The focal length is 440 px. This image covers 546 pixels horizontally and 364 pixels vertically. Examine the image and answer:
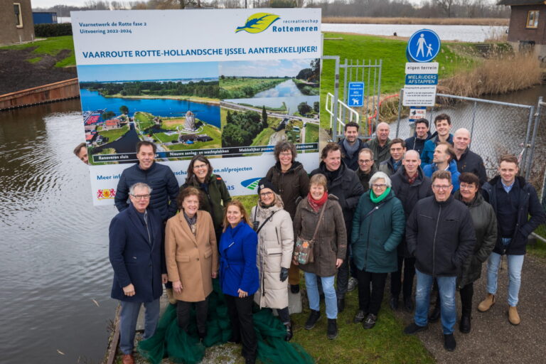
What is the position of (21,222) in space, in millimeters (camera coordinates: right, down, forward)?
(-5893, 958, 10422)

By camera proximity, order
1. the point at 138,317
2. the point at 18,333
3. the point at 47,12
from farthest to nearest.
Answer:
the point at 47,12 → the point at 18,333 → the point at 138,317

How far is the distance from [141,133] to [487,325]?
508cm

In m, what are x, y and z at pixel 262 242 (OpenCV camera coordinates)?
(-0.11, 0.66, 4.86)

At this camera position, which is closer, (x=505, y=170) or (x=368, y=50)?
(x=505, y=170)

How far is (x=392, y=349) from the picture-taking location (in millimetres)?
4992

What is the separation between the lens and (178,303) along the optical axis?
5.02 m

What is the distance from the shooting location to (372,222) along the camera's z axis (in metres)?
5.01

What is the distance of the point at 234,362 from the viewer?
4.91m

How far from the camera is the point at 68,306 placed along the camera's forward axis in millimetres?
7480

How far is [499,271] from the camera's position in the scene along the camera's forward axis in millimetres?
6695

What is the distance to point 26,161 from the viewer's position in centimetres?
1532

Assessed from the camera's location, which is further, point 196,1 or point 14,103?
point 14,103

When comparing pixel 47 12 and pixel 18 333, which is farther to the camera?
pixel 47 12

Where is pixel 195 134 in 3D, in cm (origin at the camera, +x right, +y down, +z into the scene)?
(-110, -67, 629)

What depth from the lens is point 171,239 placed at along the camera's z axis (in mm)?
4656

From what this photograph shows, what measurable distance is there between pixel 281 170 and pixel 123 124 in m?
2.26

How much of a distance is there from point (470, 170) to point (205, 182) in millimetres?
3400

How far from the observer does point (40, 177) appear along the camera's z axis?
538 inches

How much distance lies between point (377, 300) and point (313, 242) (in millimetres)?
1156

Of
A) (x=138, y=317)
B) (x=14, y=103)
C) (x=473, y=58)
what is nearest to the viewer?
(x=138, y=317)

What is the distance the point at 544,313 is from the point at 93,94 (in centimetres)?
641

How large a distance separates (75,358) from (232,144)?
3.76 metres
